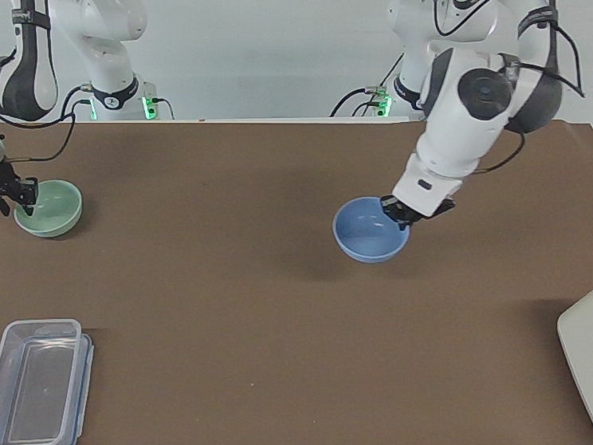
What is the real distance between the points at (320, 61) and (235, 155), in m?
0.850
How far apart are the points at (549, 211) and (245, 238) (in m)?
0.689
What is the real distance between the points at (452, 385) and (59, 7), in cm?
112.4
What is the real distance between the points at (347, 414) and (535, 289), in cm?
47.0
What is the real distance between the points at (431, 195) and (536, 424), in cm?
46.9
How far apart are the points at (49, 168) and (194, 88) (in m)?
0.913
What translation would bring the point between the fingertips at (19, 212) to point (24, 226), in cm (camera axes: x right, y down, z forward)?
1.9, 2.8, -1.8
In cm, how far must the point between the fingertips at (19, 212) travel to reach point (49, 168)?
15.7
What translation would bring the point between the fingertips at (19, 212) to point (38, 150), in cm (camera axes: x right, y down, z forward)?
-2.8, -15.1, 14.5
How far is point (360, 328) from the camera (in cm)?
93.1
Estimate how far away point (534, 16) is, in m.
0.693
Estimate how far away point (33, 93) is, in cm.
79.8
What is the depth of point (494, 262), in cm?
101.9
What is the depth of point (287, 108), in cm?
203.6
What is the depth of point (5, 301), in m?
0.948
